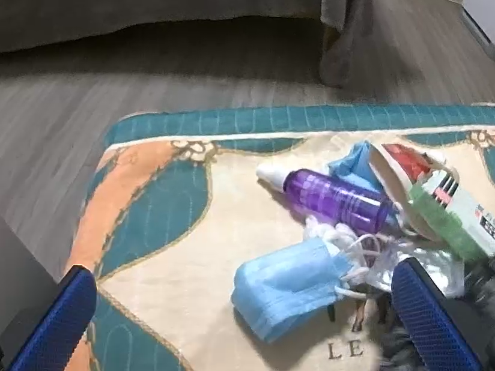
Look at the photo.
Based on the image, is the purple bottle less than 1.7 cm across? Format: JSON
Answer: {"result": false}
Which direction must the purple bottle be moved, horizontally, to be centred in the photograph? Format: JSON
Answer: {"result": "left"}
To drag the purple bottle across to the blue face mask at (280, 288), does it go up or down in the image? Format: JSON
Answer: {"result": "down"}
